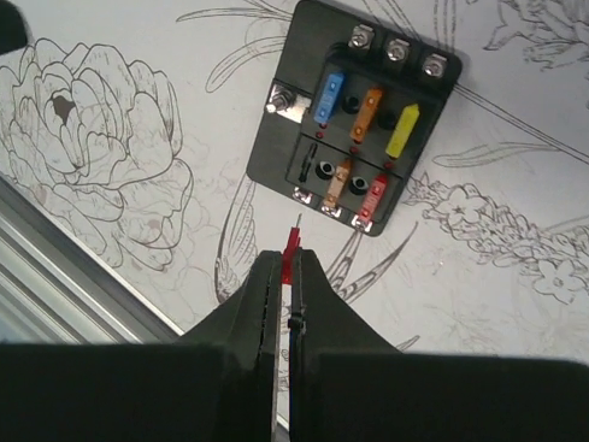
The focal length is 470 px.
**Need depth of the spot at pixel (159, 200) from the camera.
Options: 259 millimeters | 166 millimeters**
259 millimeters

**From this vantage point, how far off is the spot at pixel (486, 21)?
Options: 117 millimeters | 171 millimeters | 364 millimeters | 249 millimeters**
171 millimeters

**what depth is the spot at pixel (330, 110) at
Options: 103 millimeters | 176 millimeters | 61 millimeters**
176 millimeters

**Which is closer to where the photo was taken from, the spot at pixel (193, 70) or the spot at pixel (312, 111)?
Options: the spot at pixel (312, 111) | the spot at pixel (193, 70)**
the spot at pixel (312, 111)

**I'm wondering how far the spot at pixel (312, 111) is from the spot at pixel (487, 247).
Options: 49 millimeters | 97 millimeters | 35 millimeters | 69 millimeters**
97 millimeters

**Tell which is farther away: the spot at pixel (487, 247) or the spot at pixel (383, 388).
Options: the spot at pixel (383, 388) | the spot at pixel (487, 247)**
the spot at pixel (487, 247)

